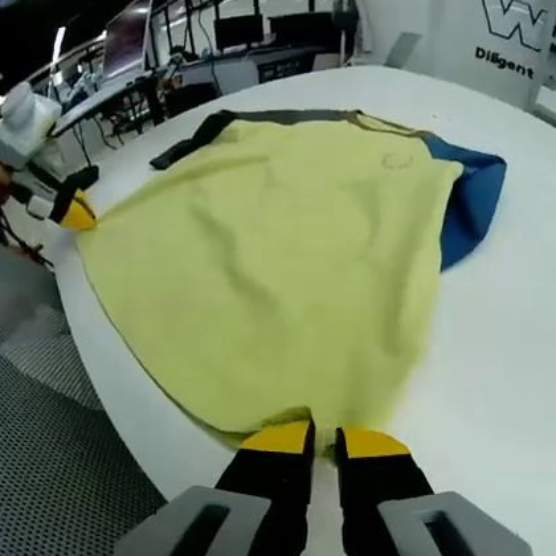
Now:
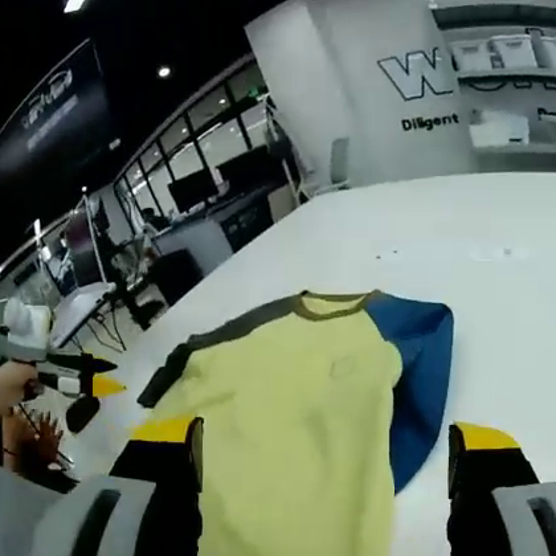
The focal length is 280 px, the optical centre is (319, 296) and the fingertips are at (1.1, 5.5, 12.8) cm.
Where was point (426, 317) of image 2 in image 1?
[478, 159]
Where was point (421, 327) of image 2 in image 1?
[473, 163]
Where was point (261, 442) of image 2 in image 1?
[296, 194]
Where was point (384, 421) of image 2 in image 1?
[441, 200]
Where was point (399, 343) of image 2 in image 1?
[455, 160]
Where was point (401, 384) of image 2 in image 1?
[457, 186]
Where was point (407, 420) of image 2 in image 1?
[455, 216]
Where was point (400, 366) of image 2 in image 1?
[458, 171]
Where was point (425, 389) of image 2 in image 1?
[477, 199]
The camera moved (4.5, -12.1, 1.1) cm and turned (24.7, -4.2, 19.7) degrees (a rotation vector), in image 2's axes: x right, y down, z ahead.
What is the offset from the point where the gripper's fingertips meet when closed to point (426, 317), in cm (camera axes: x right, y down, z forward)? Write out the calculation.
Match in image 1: (478, 159)
Lens distortion: too large to triangulate
Depth by eye ~ 29.0 cm
Right of the camera ~ 11.7 cm
Down from the camera ~ 2.3 cm
From the fingertips = (right, down, depth) - fingertips = (11.7, 2.3, 29.0) - (1.1, 5.5, 12.8) = (10.6, -3.2, 16.2) cm
If I closed now, would that point be between the fingertips? no
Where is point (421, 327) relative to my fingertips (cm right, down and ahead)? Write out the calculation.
Match in image 1: (473, 163)
Lens distortion: too large to triangulate
Depth by eye ~ 29.0 cm
Right of the camera ~ 11.1 cm
Down from the camera ~ 3.4 cm
From the fingertips = (right, down, depth) - fingertips = (11.1, 3.4, 29.0) - (1.1, 5.5, 12.8) = (10.0, -2.1, 16.2) cm
If I closed now, would that point be between the fingertips? no
